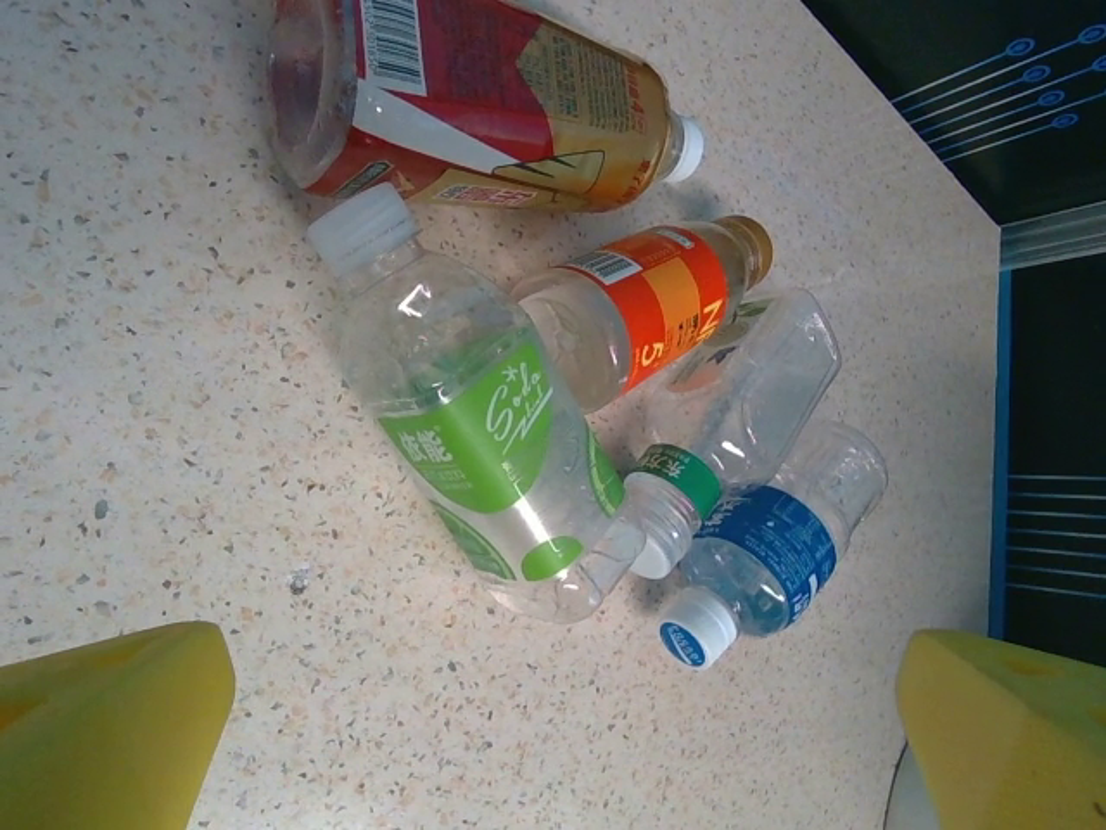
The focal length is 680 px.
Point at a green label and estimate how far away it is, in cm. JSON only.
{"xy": [666, 462], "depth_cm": 29.6}
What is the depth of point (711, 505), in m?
0.298
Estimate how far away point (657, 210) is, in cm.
35.6
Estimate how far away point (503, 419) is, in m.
0.216
